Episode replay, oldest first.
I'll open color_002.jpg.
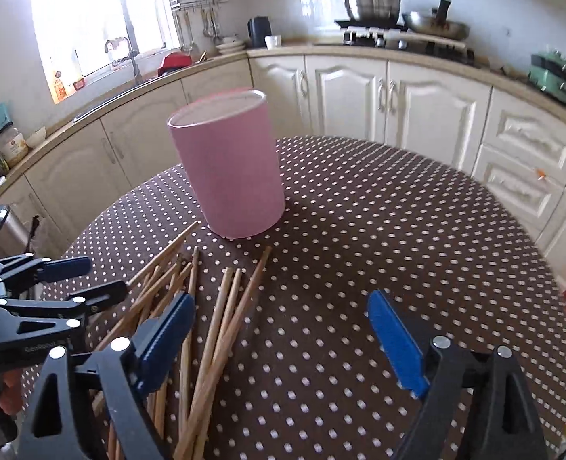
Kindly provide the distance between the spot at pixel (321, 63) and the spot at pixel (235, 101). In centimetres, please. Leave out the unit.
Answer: 94.5
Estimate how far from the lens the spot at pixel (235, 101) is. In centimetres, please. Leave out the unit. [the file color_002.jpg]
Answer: 19.3
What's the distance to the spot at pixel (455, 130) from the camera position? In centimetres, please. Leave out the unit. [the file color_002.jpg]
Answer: 67.1
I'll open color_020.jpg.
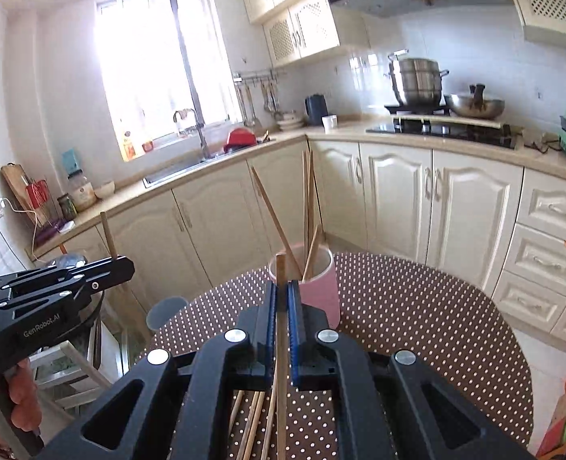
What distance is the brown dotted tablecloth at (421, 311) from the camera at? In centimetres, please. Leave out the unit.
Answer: 29.4
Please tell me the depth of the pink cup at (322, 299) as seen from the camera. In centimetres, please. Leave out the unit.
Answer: 27.8
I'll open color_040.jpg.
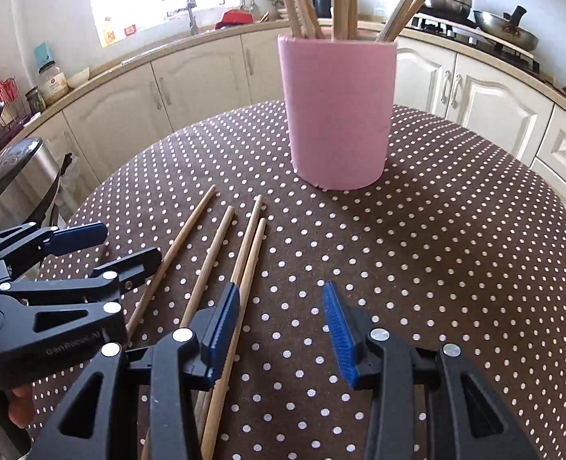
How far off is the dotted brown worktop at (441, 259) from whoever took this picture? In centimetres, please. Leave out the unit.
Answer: 13.1
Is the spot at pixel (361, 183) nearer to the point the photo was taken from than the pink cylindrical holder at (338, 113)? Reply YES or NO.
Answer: NO
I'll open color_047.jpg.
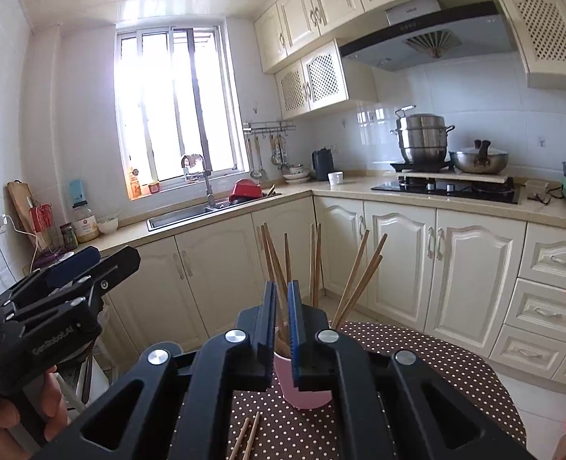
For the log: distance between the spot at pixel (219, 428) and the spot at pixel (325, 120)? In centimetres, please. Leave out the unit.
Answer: 215.0
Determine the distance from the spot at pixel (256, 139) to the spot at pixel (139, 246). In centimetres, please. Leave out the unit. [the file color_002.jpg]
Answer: 16.2
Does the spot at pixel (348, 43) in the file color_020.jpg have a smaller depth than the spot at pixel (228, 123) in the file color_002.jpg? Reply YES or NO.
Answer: NO
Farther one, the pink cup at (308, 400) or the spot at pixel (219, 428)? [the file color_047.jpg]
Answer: pink cup at (308, 400)
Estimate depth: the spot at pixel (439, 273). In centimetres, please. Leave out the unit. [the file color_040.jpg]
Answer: 12.5
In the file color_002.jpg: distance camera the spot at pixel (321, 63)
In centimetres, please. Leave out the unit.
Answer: 88.8
